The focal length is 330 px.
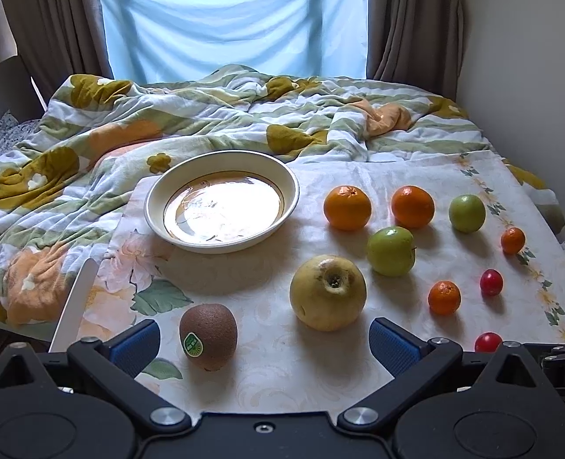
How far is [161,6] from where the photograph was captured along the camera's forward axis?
122.7 cm

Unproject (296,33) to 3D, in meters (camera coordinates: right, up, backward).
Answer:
(0.079, 0.956, -1.393)

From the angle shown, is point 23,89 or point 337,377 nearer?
point 337,377

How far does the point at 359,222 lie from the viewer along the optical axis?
379 mm

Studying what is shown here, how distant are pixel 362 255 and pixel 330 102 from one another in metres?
0.85

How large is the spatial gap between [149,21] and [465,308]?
168.5 centimetres

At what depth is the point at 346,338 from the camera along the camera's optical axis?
29.4 cm

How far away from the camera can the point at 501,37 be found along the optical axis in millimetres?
880

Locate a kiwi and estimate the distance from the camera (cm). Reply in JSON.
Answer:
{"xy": [208, 337], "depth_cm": 25.7}

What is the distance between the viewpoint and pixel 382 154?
892 millimetres

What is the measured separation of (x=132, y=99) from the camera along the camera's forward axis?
92.5 cm

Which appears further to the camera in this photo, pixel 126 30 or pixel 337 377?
pixel 126 30

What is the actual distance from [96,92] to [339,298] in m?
1.11

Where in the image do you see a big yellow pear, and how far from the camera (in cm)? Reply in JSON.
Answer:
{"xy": [328, 293], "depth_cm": 27.1}

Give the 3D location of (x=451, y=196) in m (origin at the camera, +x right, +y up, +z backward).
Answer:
(0.256, 0.052, -0.450)

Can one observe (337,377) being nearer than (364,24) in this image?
Yes

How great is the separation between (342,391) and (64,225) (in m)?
0.76

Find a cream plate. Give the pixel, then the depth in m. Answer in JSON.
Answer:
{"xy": [159, 203], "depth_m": 0.415}

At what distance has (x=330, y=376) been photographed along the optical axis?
0.876 feet

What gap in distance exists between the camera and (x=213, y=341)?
0.842 ft
